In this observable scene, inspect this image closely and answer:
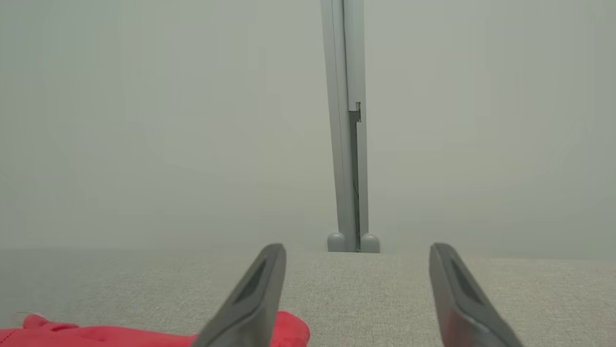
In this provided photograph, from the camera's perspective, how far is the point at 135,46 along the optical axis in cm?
74.8

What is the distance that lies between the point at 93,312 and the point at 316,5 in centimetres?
55.4

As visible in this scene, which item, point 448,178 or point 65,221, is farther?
point 65,221

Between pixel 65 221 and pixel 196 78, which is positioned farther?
pixel 65 221

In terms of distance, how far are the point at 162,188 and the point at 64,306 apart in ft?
1.59

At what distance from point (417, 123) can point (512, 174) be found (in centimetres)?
19.4

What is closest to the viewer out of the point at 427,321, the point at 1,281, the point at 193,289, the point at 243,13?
the point at 427,321

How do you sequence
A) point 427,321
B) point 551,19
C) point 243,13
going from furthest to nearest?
point 243,13 > point 551,19 > point 427,321

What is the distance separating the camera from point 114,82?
2.558ft

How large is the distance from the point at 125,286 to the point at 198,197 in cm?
43.0

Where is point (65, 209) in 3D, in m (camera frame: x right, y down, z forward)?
(-0.575, 0.089, 0.905)

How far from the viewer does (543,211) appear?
23.97 inches

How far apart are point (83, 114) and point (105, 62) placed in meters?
0.13

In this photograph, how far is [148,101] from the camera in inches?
30.38

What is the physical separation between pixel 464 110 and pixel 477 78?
0.05 m

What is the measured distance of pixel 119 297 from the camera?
0.35 metres

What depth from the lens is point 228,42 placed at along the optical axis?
2.291 feet

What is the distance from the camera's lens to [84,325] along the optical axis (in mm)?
313

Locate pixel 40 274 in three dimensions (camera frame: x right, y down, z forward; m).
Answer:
(-0.312, 0.119, 0.436)

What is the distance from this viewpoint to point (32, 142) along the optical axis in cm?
87.4

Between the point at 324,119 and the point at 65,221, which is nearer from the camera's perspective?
the point at 324,119

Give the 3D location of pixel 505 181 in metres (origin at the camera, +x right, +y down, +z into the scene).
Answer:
(0.358, 0.011, 0.616)

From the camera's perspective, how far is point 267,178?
0.75m
